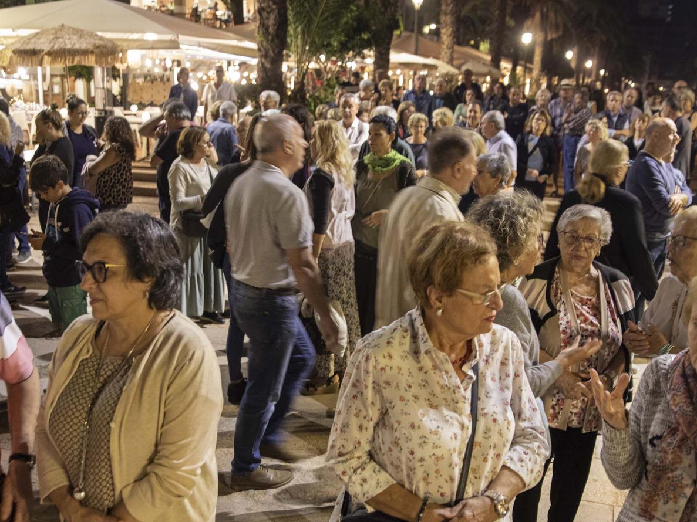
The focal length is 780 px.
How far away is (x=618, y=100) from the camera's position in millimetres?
12796

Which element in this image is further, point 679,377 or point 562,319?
point 562,319

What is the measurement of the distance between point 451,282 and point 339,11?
13825mm

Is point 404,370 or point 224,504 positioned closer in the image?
point 404,370

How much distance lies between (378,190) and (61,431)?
13.5ft

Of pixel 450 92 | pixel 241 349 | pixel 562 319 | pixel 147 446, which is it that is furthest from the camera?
pixel 450 92

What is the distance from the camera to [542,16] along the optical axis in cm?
5096

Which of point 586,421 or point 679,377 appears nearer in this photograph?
point 679,377

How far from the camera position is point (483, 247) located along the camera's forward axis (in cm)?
229

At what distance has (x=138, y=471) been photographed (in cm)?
214

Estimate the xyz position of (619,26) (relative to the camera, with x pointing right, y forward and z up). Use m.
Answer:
(20.37, 60.15, 17.60)

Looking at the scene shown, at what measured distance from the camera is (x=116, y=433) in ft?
6.87

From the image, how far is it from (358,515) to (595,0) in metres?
53.6

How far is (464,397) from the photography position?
2.23 metres

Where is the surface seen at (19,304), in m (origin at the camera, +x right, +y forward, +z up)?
(-3.37, 7.87, -0.45)

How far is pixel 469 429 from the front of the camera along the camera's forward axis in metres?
2.24

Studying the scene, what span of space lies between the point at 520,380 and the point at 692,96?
32.4 ft

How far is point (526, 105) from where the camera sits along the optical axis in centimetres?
1650

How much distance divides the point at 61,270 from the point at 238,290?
1.90 meters

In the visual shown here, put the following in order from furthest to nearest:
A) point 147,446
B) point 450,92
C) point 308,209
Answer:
point 450,92
point 308,209
point 147,446

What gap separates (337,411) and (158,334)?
1.94 ft

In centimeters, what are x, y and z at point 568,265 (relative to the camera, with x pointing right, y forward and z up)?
(96, 343, -2)

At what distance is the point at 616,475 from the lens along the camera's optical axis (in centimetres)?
239
